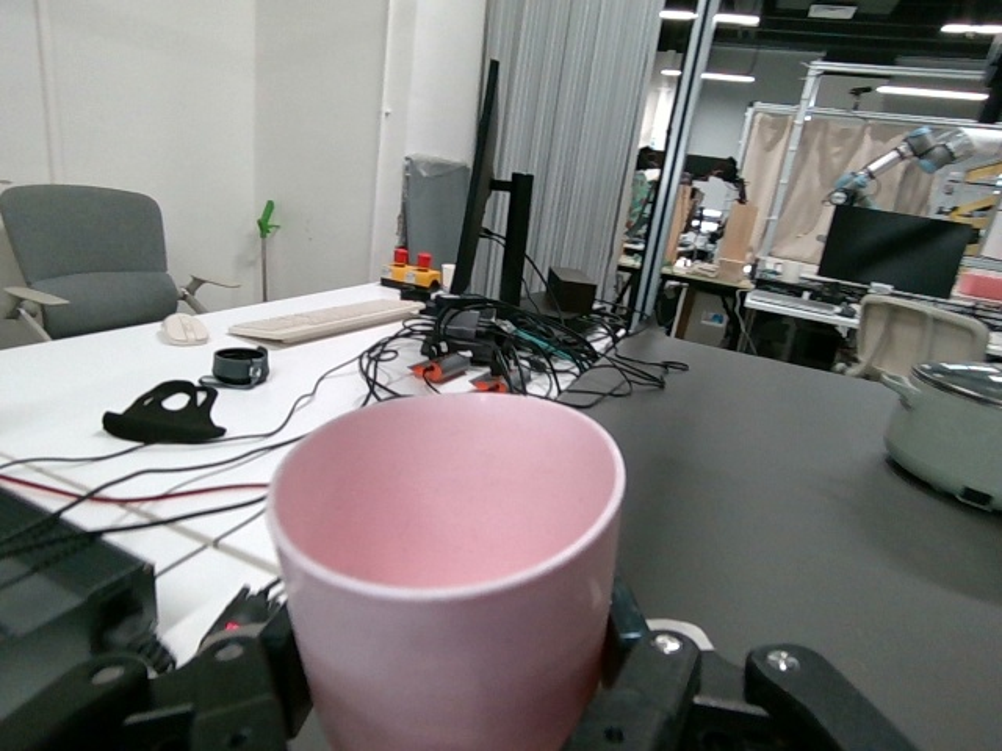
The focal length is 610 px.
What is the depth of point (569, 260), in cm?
268.3
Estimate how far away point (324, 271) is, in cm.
253.2
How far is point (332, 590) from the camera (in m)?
0.091
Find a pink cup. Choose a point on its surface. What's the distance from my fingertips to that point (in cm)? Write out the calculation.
Where the fingertips would meet: at (467, 611), depth ≈ 16.4 cm
Pink cup: at (446, 524), depth ≈ 15.0 cm
Ahead = object depth - fingertip depth = 15.0 - 16.4 = -1.4 cm
Right of the fingertips ≈ -0.4 cm
Down from the fingertips ≈ -2.7 cm
Straight-line distance = √(ahead² + right² + down²) = √((-1.4)² + (-0.4)² + (-2.7)²) = 3.1 cm
